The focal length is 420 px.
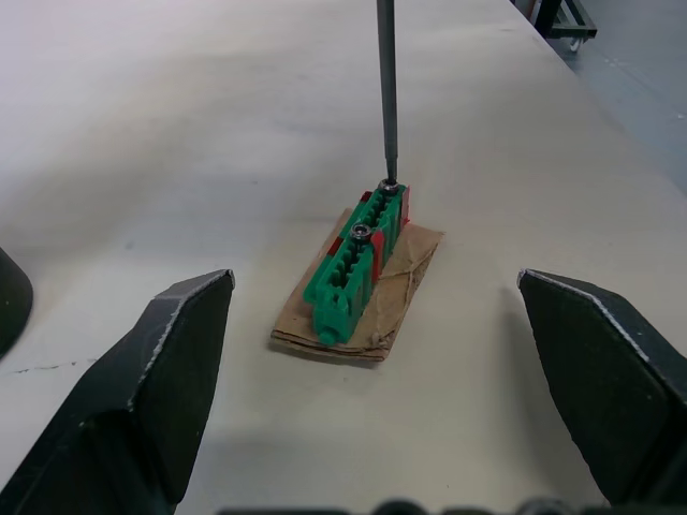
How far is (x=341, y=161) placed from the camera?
0.144m

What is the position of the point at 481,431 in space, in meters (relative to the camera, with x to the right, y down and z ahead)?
(0.028, 0.035, 0.082)

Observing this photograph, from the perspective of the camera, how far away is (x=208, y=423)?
85mm

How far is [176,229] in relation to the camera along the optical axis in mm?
126

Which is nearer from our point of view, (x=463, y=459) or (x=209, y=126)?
(x=463, y=459)

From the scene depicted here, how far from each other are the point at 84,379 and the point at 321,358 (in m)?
0.048

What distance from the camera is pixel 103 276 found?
0.114 meters

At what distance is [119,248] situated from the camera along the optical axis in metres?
0.121

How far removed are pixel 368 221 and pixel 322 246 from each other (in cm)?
1.9

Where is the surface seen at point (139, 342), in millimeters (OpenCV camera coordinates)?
(-32, 14, 66)

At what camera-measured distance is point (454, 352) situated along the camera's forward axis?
0.094 m

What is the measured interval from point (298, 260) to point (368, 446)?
0.052 metres

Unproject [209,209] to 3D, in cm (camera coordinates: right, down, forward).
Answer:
(-4.1, -1.4, 13.1)

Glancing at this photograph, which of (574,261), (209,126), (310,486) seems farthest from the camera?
(209,126)

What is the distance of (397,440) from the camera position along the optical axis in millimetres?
82

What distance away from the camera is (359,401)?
8.7cm

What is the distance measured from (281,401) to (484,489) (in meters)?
0.042

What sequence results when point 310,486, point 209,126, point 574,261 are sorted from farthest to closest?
point 209,126, point 574,261, point 310,486

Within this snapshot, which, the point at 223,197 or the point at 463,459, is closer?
the point at 463,459

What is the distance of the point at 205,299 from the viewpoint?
8.3 centimetres

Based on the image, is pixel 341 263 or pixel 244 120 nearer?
pixel 341 263

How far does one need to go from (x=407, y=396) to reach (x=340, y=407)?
1.4 centimetres
